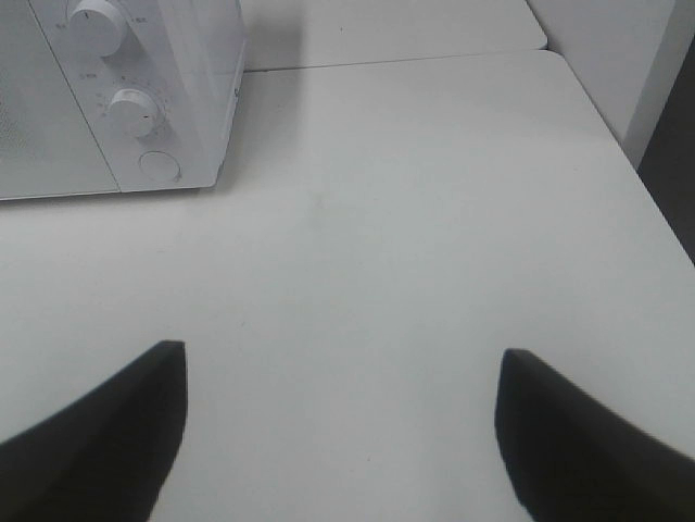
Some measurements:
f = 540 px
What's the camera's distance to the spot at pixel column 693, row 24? 47.9 centimetres.
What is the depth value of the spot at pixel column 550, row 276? 45.1 centimetres.
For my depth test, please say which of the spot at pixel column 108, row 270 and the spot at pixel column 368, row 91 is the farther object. The spot at pixel column 368, row 91.
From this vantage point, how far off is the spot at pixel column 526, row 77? 66.6 centimetres.
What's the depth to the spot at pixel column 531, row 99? 63.3 centimetres.
